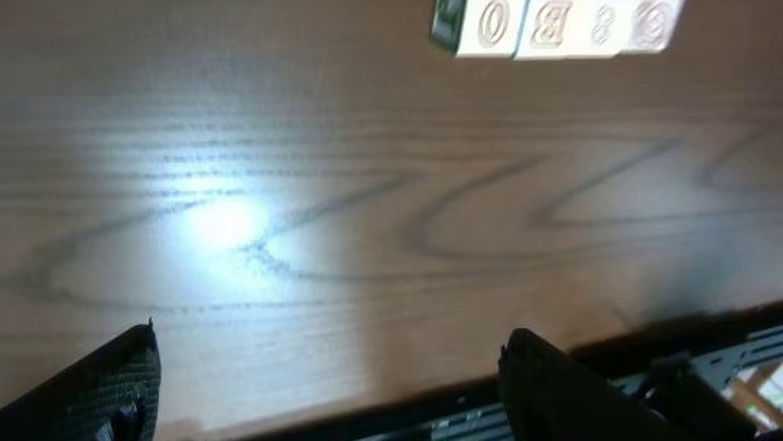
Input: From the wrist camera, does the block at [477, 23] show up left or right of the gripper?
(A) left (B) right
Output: B
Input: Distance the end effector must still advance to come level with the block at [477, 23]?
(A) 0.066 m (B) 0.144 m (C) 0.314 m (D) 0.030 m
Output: B
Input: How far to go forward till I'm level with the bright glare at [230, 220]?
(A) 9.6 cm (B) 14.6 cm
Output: B
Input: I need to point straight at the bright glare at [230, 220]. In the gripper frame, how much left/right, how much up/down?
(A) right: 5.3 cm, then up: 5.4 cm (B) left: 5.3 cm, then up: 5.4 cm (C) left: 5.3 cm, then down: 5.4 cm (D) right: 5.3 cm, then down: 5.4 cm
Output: C
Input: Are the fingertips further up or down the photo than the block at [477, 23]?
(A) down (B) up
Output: A
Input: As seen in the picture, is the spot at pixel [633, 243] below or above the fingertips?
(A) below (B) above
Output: B
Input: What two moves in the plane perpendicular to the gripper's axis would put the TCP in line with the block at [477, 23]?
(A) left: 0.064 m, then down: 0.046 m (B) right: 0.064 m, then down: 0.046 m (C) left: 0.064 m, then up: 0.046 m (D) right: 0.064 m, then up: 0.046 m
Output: D
